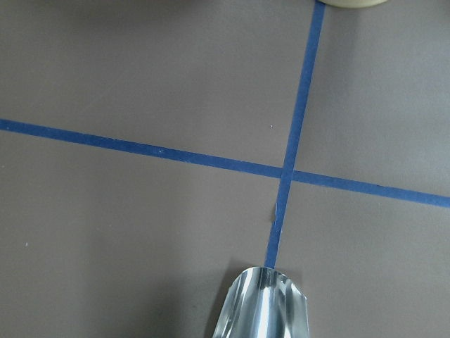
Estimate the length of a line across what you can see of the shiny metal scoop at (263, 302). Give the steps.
Physical span ≈ 8.0 cm
Edge pixels: (224, 302), (306, 302)
Span in pixels = 306 - 224 = 82 px
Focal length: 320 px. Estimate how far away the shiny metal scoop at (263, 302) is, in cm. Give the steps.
Depth = focal length × physical span / span in pixels = 320 × 8.0 / 82 = 31.2 cm
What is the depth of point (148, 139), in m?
0.299
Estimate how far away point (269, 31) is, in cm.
29.6
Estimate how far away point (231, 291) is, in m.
0.292
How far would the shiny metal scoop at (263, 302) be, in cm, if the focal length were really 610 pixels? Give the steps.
Depth = focal length × physical span / span in pixels = 610 × 8.0 / 82 = 59.5 cm
